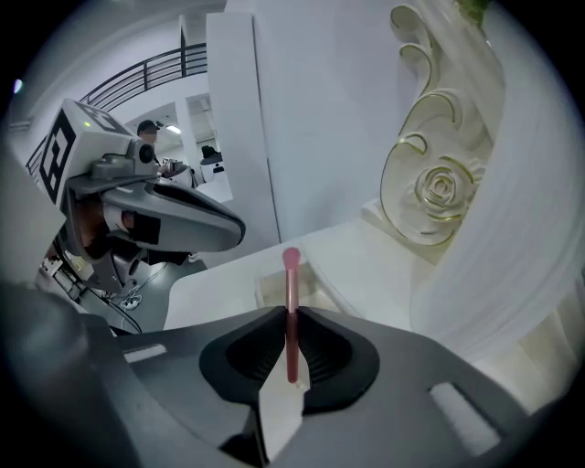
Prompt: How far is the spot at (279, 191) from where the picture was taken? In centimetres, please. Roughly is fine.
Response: 72 centimetres.

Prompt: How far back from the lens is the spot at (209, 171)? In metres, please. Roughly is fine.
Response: 1.51 metres.

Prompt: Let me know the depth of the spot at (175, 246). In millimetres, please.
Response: 73 millimetres.

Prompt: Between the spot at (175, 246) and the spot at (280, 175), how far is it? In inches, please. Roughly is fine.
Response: 25 inches.

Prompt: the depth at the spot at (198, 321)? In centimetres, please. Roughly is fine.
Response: 19 centimetres.

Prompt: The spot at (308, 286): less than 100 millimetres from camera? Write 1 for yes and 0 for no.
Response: 0

